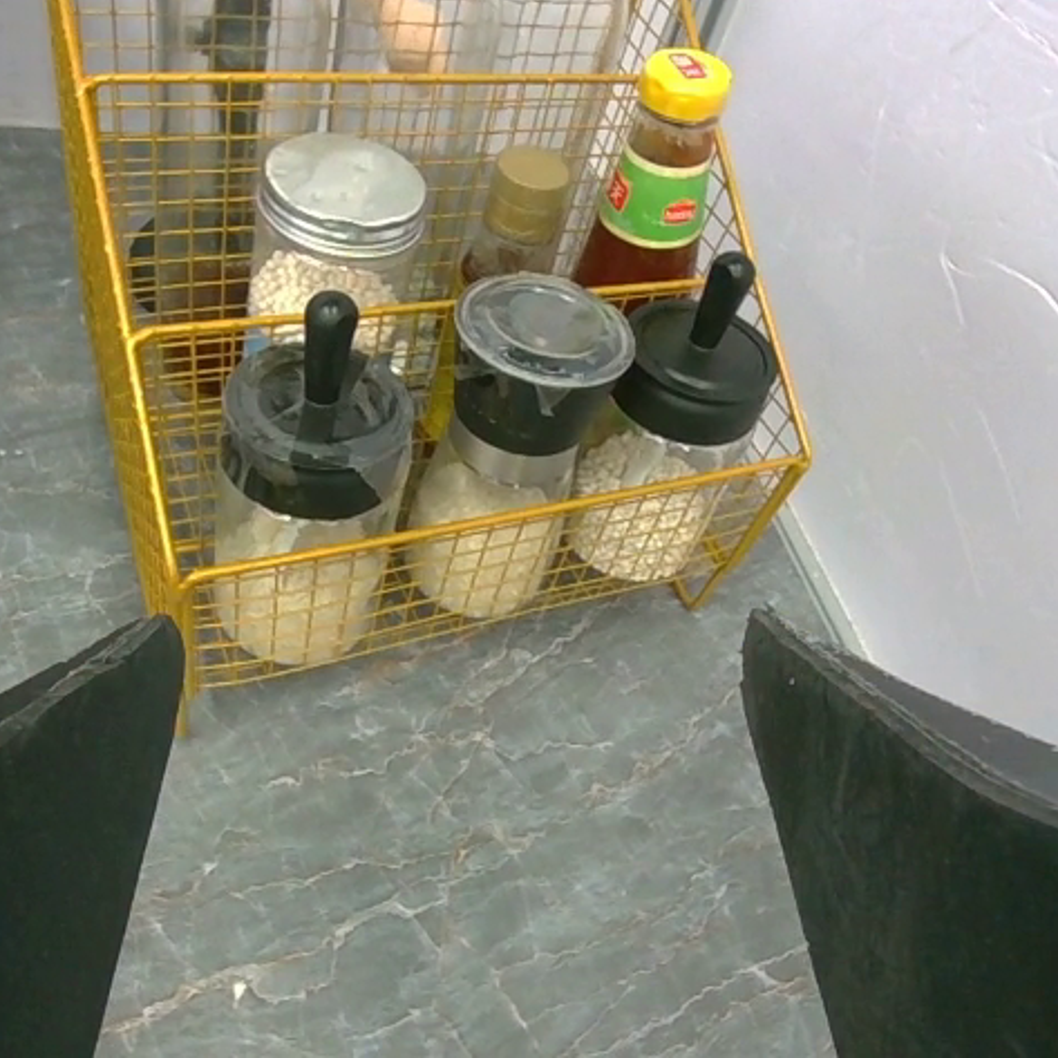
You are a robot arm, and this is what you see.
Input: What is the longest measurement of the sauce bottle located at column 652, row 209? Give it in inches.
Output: 3.4 in
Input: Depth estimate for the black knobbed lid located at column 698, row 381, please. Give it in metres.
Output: 0.363 m
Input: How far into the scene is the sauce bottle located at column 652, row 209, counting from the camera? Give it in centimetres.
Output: 37.7 cm
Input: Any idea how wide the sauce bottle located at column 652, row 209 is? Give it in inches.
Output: 1.4 in
